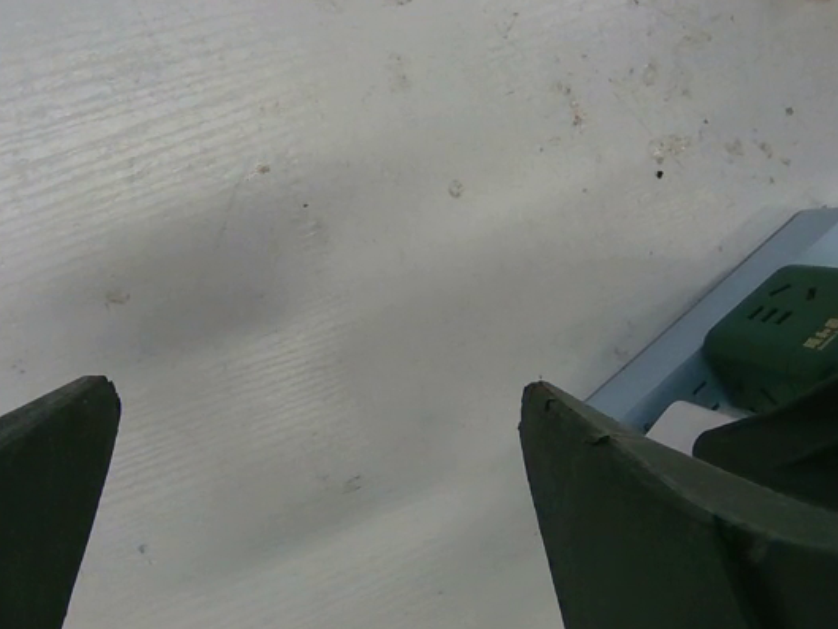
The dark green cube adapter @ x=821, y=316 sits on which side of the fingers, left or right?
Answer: Right.
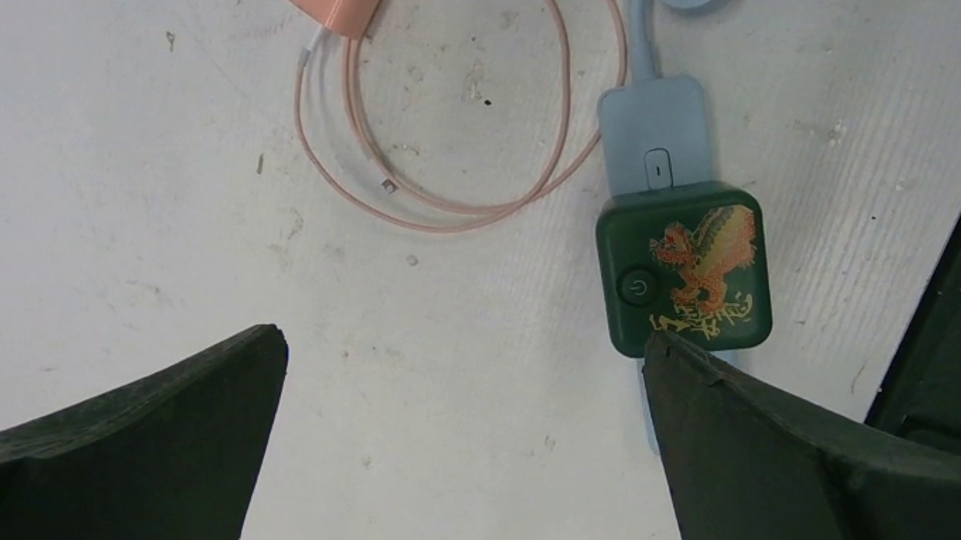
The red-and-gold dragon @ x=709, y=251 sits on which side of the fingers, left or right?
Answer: Right.
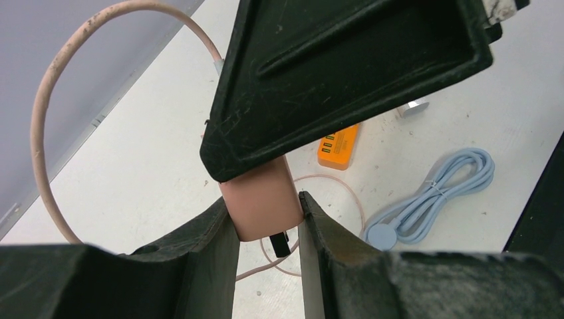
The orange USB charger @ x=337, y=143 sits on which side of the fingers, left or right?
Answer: Right.
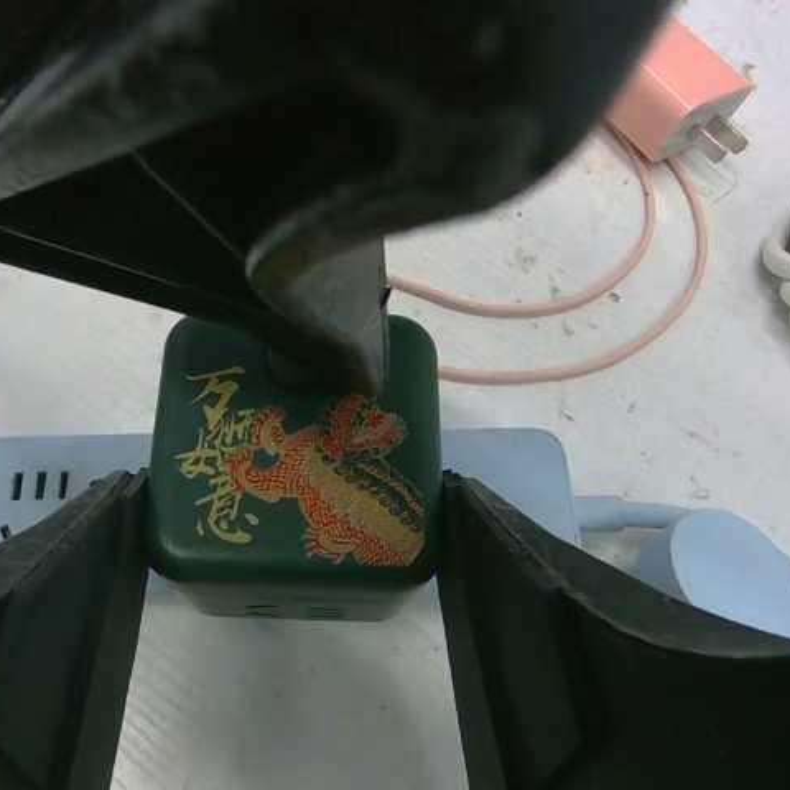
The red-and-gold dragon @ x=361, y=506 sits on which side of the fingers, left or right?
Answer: Right.
